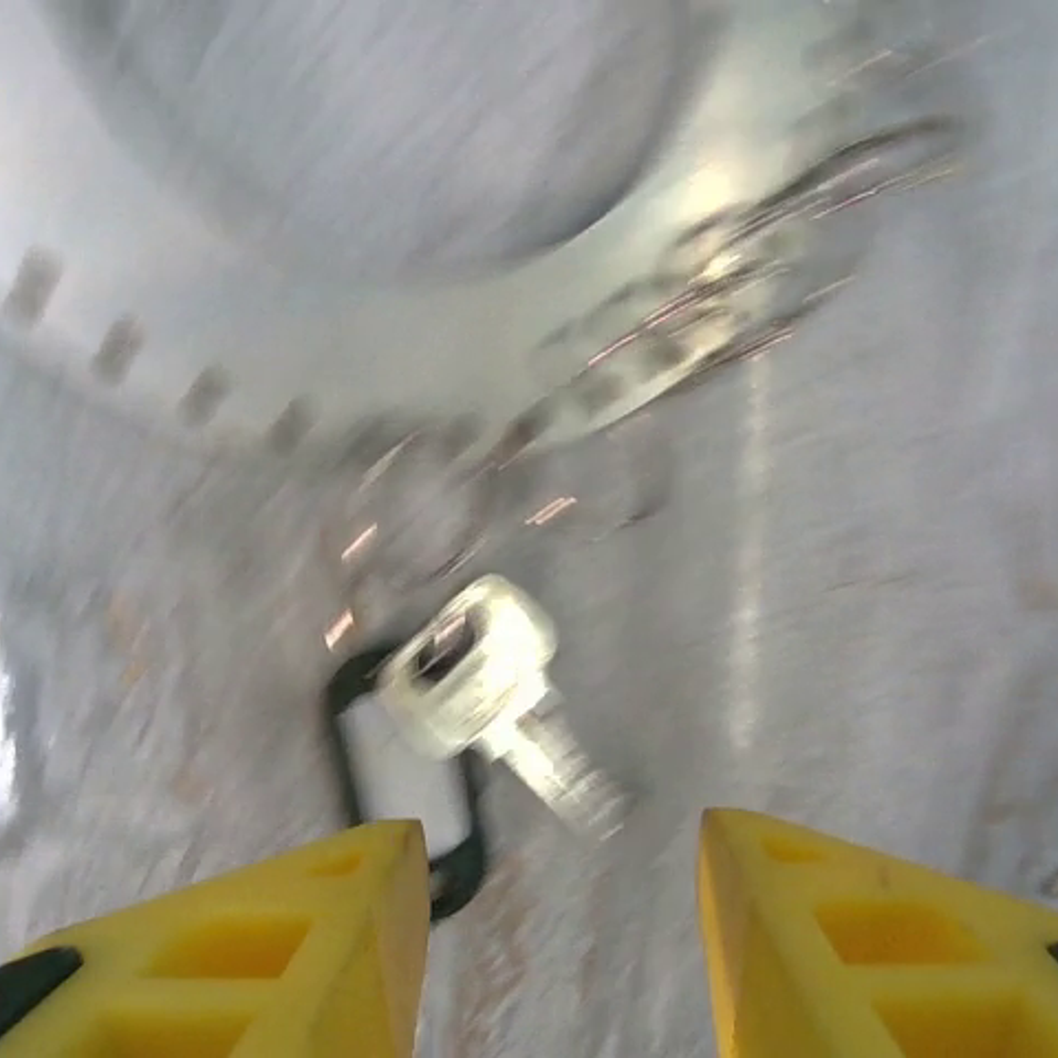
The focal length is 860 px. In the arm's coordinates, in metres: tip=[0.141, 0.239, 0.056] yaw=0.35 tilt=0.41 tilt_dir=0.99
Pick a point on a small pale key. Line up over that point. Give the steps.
Small pale key: at (499, 695)
Spot straight below the gripper: (466, 702)
Error right in the image: about 0.005 m
Error up in the image: about 0.000 m
Image right, in the arm's axes = (cos(yaw), sin(yaw)) = (cos(0.35), sin(0.35)) = (0.939, 0.343)
Image up, in the arm's axes = (-sin(yaw), cos(yaw)) = (-0.343, 0.939)
Move = error right * image right + error up * image up = 0.005 * (0.939, 0.343) + 0.000 * (-0.343, 0.939) = (0.005, 0.002) m
New position = tip + move = (0.141, 0.239) + (0.005, 0.002) = (0.146, 0.241) m
Length of the move = sqrt(0.005^2 + 0.002^2) = 0.005 m
Already lined up (within 0.02 m)? 0.005 < 0.02, so yes
